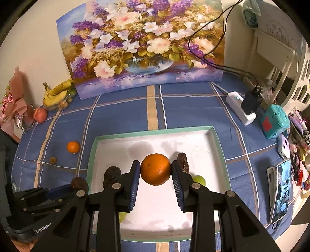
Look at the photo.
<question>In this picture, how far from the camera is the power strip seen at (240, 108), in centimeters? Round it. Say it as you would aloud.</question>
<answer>Twenty-eight centimetres.</answer>
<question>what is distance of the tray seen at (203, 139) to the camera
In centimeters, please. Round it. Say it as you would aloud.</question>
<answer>Twenty-seven centimetres.</answer>
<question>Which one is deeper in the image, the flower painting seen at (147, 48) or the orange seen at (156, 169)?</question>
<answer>The flower painting.</answer>
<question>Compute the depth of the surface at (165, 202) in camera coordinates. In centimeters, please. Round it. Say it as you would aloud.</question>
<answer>Twenty-one centimetres.</answer>
